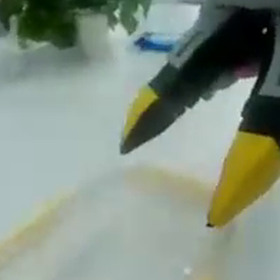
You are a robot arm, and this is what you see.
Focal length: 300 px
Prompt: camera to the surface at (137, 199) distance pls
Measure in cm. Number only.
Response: 29.9

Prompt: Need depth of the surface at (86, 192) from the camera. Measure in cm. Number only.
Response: 30.7

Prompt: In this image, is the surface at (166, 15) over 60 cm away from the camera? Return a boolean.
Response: True

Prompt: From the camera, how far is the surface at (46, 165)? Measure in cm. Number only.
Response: 34.8

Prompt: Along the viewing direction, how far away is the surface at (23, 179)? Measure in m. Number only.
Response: 0.325

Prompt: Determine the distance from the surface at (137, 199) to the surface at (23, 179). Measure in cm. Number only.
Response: 13.4

